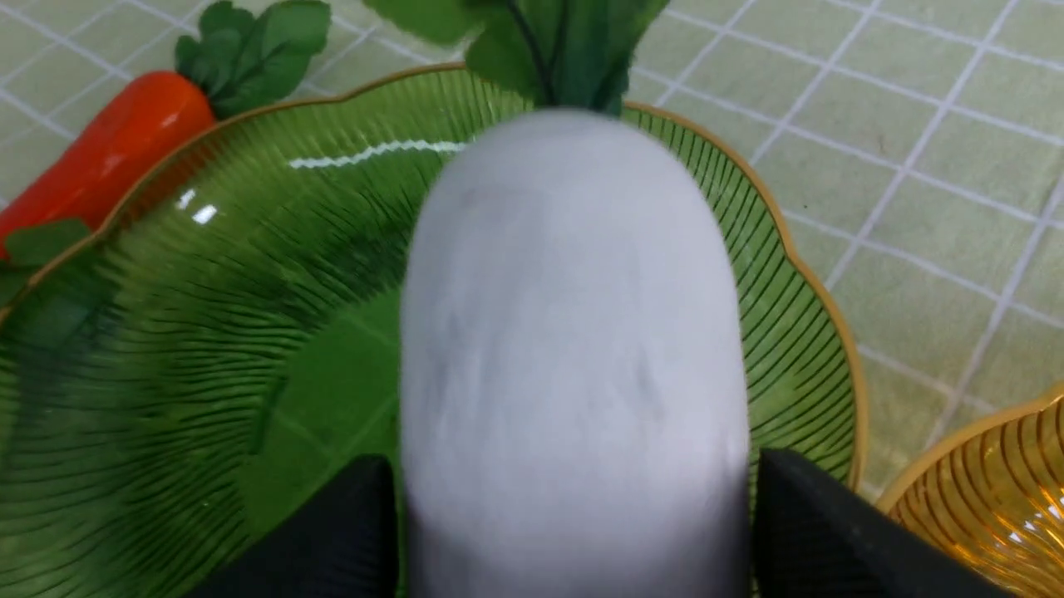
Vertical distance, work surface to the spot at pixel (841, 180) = 0 cm
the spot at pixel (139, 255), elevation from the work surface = 3 cm
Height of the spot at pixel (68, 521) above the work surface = 2 cm
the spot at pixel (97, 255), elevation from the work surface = 4 cm
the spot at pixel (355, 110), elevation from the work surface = 4 cm
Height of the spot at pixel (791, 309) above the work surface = 4 cm
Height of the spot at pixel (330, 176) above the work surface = 2 cm
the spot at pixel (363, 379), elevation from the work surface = 0 cm
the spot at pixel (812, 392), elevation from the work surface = 3 cm
